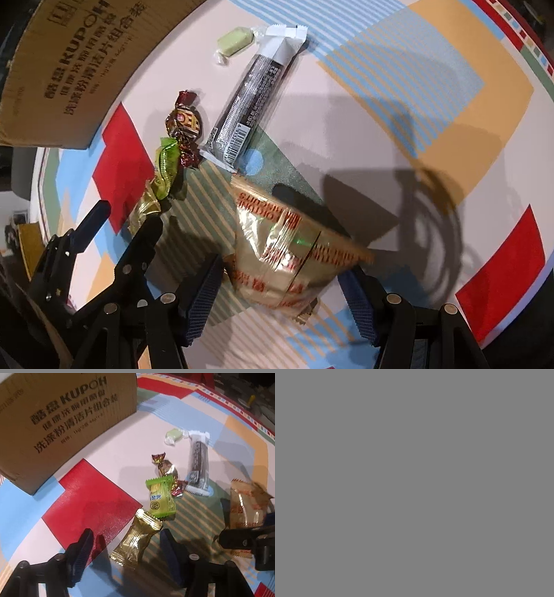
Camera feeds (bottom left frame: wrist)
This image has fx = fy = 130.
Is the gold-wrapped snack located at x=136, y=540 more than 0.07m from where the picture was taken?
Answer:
yes
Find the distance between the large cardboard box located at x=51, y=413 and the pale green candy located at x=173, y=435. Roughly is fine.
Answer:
0.16m
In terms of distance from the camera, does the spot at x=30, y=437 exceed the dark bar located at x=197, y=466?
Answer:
no
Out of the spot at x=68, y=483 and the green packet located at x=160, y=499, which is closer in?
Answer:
the green packet located at x=160, y=499
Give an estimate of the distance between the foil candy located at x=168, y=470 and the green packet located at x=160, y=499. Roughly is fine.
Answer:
0.03m
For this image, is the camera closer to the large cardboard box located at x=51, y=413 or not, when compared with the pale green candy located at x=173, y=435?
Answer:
yes
